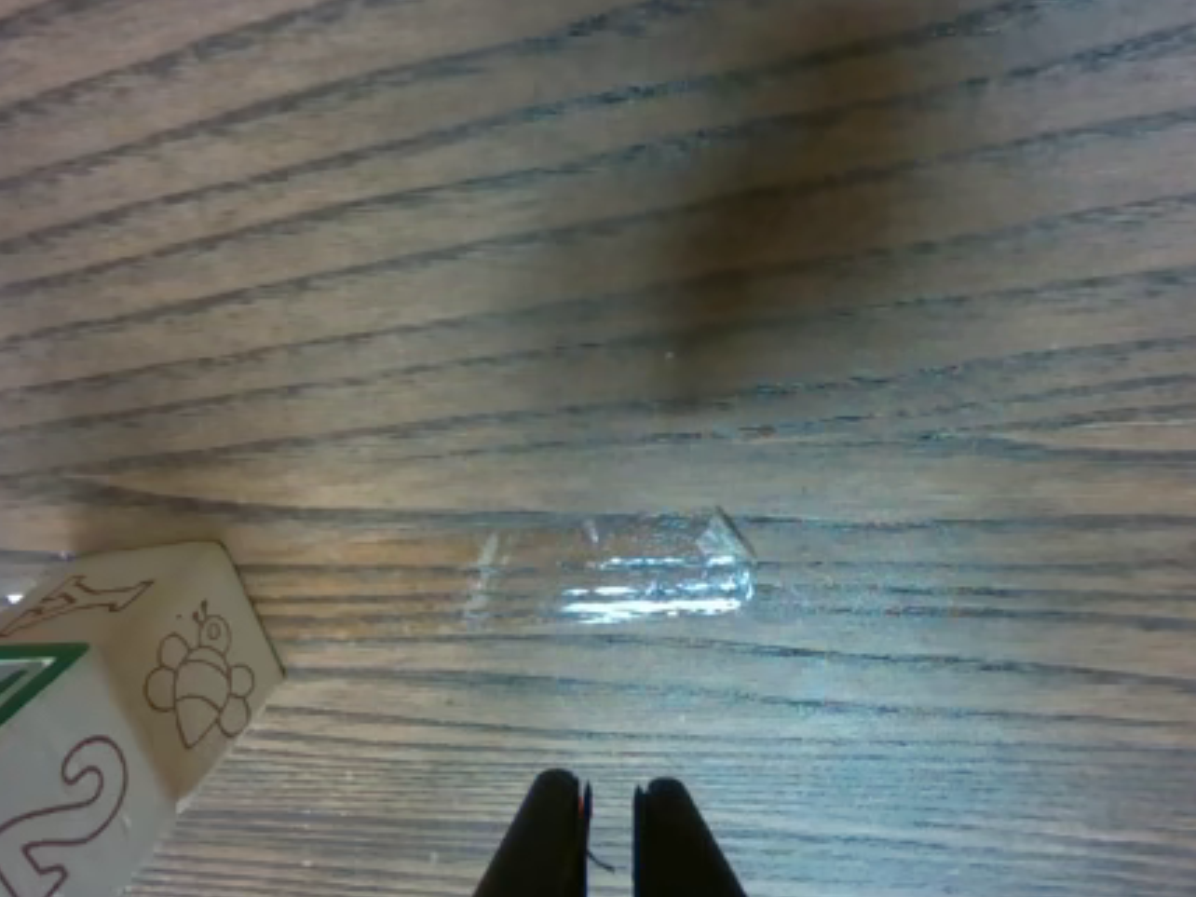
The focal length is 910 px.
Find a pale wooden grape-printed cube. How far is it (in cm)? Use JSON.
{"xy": [152, 604], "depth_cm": 12.9}
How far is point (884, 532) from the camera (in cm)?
12.4
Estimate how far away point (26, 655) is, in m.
0.115
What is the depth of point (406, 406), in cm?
12.7
